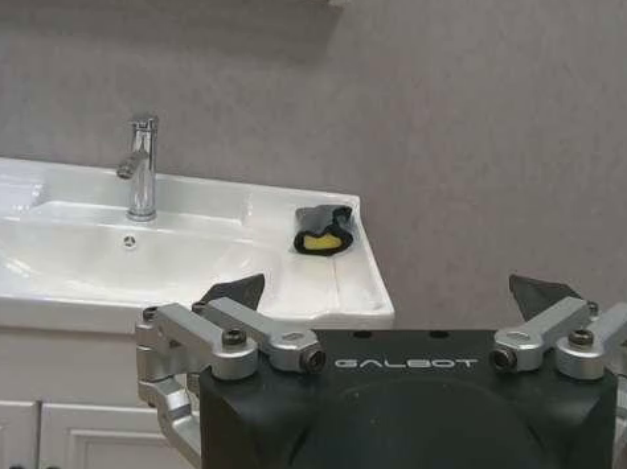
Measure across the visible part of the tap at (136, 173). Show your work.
Actual span ~ 19.3 cm
Opposite edges: (135, 221), (138, 115)
Span in pixels = sqrt((138 - 135)**2 + (221 - 115)**2) = 106 px
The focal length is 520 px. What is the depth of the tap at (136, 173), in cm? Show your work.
Depth = focal length * actual span / span in pixels = 520 * 19.3 / 106 = 94.7 cm
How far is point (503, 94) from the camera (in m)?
1.036
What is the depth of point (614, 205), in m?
1.102
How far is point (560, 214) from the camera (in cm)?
109.6
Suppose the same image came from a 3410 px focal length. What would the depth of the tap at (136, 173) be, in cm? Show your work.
Depth = focal length * actual span / span in pixels = 3410 * 19.3 / 106 = 620.9 cm
